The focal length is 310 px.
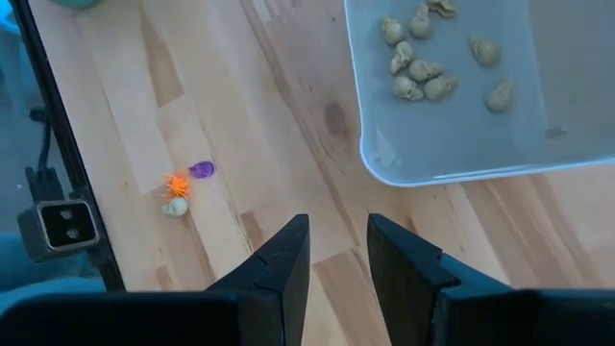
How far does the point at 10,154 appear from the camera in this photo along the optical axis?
1.068 ft

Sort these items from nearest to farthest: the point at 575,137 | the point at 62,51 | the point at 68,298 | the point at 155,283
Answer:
the point at 68,298 < the point at 575,137 < the point at 155,283 < the point at 62,51

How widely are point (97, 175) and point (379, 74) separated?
11.35 inches

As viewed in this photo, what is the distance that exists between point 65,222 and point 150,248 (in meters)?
0.073

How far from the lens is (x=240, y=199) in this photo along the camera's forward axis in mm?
276

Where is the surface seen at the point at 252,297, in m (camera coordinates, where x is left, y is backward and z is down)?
(0.008, -0.039, 0.015)

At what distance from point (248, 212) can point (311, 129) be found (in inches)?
3.59

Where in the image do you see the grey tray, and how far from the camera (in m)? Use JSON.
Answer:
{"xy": [385, 158], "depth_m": 0.247}

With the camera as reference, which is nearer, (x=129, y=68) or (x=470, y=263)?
(x=470, y=263)

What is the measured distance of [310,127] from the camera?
0.265 metres

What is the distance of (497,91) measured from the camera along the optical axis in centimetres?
22.9

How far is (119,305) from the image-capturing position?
3.5cm

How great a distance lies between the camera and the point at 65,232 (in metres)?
0.271

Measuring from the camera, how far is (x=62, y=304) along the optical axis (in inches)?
1.36

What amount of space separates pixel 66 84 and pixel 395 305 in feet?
1.296

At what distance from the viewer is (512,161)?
227 mm

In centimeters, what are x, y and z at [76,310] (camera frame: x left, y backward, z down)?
(2.7, -3.5, 1.5)

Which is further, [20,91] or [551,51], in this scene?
[20,91]
